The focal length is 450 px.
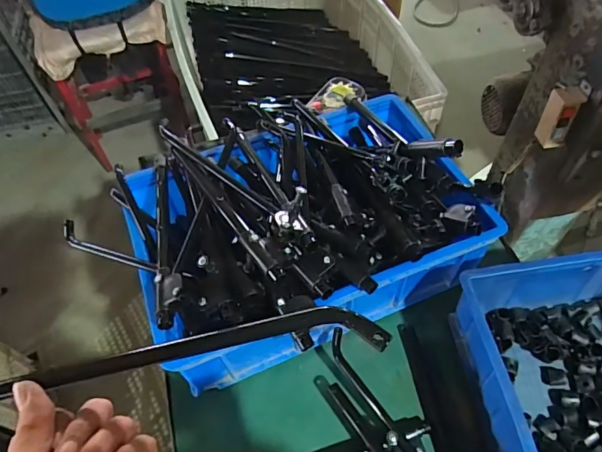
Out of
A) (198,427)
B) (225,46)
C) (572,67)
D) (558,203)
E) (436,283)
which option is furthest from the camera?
(225,46)

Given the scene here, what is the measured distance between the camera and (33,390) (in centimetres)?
29.0

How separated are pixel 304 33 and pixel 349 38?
22.1 centimetres

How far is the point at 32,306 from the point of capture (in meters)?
1.754

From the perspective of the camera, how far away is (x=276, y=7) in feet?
7.083

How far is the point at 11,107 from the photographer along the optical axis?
2.242 metres

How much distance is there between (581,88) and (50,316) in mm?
1851

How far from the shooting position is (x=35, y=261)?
183.6cm

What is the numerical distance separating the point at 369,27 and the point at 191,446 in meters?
1.613

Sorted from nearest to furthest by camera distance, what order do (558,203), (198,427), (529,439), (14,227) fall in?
(529,439)
(198,427)
(558,203)
(14,227)

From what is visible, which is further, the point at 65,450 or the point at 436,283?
the point at 436,283

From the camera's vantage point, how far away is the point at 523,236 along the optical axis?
1.173 metres

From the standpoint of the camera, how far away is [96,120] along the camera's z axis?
189.0 centimetres

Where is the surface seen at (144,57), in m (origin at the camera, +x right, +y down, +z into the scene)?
(-0.718, -0.780, 2.125)

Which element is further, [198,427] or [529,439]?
[198,427]

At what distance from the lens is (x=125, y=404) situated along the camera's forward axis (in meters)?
1.428

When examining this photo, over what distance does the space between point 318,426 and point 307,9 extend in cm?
202.4

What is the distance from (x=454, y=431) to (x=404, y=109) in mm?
551

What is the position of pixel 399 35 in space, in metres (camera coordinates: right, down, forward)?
(0.343, -0.657, 1.526)

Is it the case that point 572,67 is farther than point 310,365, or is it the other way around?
point 572,67

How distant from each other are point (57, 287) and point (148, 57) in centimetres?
107.0

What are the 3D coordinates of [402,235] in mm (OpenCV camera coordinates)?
(139, 14, 603)

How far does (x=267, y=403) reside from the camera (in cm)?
66.9
